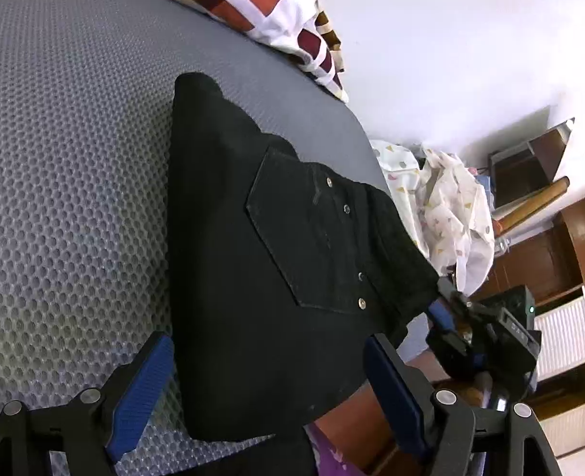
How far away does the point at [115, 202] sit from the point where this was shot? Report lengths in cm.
16 cm

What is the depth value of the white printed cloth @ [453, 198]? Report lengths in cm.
99 cm

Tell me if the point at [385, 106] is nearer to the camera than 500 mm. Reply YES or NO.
NO

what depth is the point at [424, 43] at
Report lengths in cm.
67 cm

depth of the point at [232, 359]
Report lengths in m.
0.14 m

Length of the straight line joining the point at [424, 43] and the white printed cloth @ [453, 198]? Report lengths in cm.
57 cm

